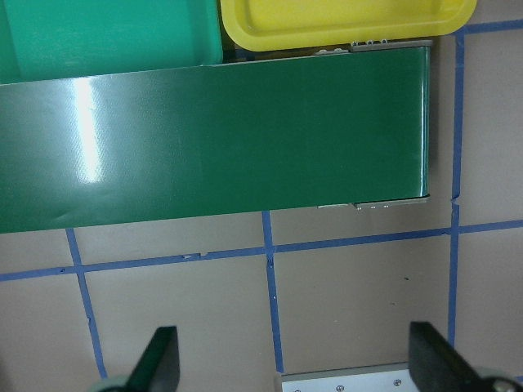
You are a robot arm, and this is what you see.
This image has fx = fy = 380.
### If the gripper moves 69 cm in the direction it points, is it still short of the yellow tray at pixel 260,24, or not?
Nope

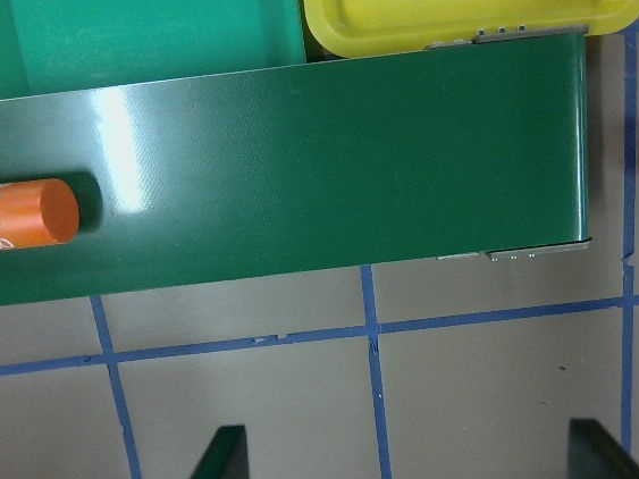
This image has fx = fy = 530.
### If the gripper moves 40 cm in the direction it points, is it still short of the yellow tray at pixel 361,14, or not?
Nope

